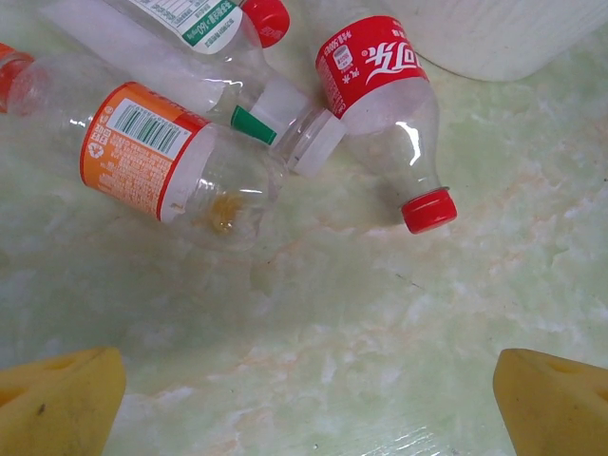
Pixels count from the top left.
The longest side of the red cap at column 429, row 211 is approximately 3 centimetres.
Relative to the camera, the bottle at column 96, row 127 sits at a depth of 16 centimetres.
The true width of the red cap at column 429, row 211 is 2 centimetres.
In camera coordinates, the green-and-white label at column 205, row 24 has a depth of 19 centimetres.
